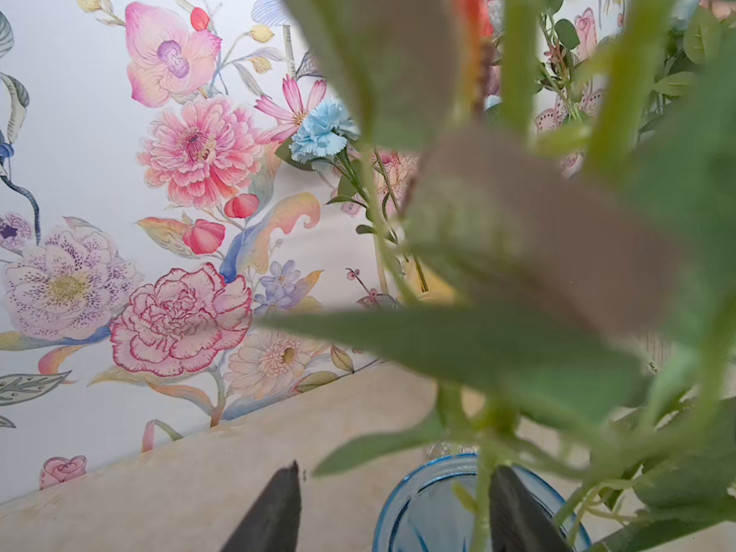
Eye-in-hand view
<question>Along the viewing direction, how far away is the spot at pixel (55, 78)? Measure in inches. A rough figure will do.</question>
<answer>The depth of the spot at pixel (55, 78) is 15 in.</answer>
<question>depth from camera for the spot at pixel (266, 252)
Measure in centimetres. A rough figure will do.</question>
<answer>In camera coordinates, the spot at pixel (266, 252) has a depth of 52 cm.</answer>
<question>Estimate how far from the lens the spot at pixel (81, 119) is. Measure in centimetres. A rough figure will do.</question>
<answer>Measured from the camera, the spot at pixel (81, 119) is 41 cm away.</answer>
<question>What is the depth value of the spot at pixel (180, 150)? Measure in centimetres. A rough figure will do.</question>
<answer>Seen from the camera, the spot at pixel (180, 150) lies at a depth of 45 cm.</answer>
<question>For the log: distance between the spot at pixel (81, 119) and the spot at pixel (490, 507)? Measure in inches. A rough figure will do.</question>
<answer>The estimated distance from the spot at pixel (490, 507) to the spot at pixel (81, 119) is 19 in.</answer>
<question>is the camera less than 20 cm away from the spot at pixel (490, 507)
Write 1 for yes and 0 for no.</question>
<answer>1</answer>
